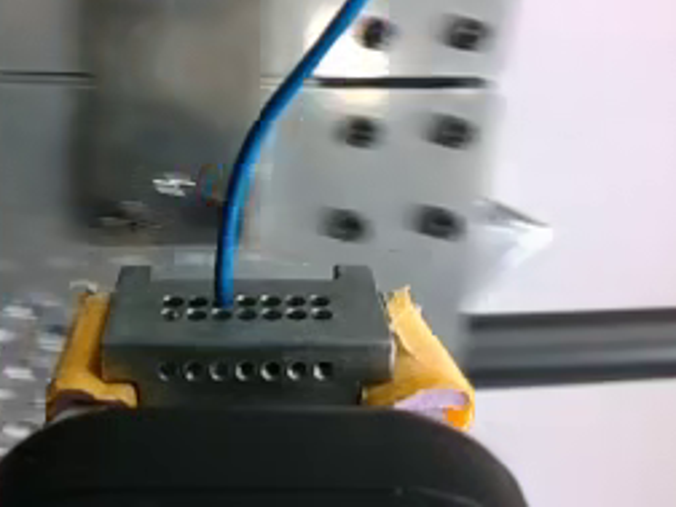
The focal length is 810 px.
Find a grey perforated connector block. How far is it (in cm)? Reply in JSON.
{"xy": [288, 350], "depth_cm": 11.4}
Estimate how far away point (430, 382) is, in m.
0.115
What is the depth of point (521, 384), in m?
0.311
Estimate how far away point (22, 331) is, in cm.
24.6
